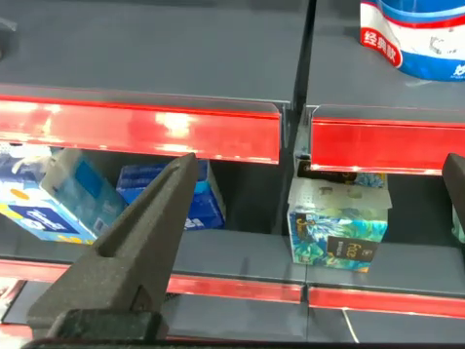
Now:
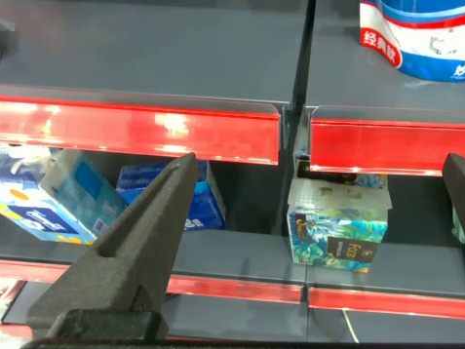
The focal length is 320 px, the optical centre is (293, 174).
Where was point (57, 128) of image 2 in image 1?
[57, 127]
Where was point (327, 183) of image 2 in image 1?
[327, 183]
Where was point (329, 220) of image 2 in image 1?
[330, 220]
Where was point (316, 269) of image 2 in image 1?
[316, 269]
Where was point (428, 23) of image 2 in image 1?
[428, 23]
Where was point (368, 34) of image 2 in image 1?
[368, 34]
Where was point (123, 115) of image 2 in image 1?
[123, 114]
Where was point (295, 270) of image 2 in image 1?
[296, 270]
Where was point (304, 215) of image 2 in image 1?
[304, 215]
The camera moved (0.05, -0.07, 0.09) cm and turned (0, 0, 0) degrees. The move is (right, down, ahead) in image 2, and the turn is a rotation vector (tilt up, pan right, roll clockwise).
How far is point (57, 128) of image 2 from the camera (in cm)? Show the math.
Same point in image 1: (57, 127)
Lens distortion: small
With the camera's turn undone = (57, 127) rotated by (0, 0, 0) degrees = (57, 127)
Parallax in y = 127 − 128 = -1 px, too small to triangulate
Depth ≈ 25.5 cm
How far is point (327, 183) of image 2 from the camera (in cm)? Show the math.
Same point in image 1: (327, 183)
Lens distortion: small
With the camera's turn undone = (327, 183) rotated by (0, 0, 0) degrees = (327, 183)
Parallax in x = 327 − 327 = 0 px, too small to triangulate
Depth ≈ 42.1 cm
